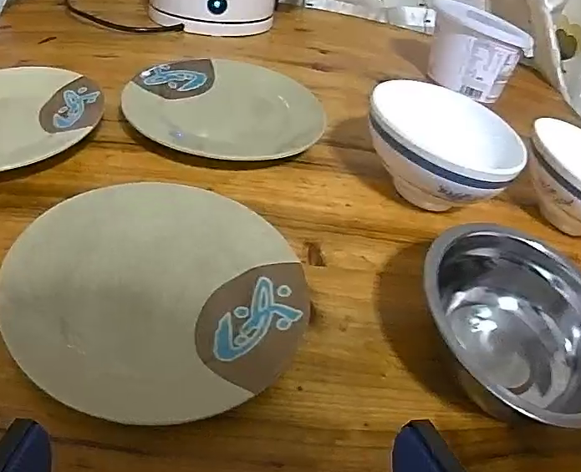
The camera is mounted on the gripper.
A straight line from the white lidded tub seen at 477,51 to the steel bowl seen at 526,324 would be 32.5 cm long.
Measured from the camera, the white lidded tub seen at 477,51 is 48.9 cm away.
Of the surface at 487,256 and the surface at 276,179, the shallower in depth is the surface at 487,256.
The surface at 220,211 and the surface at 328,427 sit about 13.3 cm from each other.
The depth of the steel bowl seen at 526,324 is 28.0 cm.
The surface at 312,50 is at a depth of 54.1 cm.
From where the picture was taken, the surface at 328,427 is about 21.3 cm away.
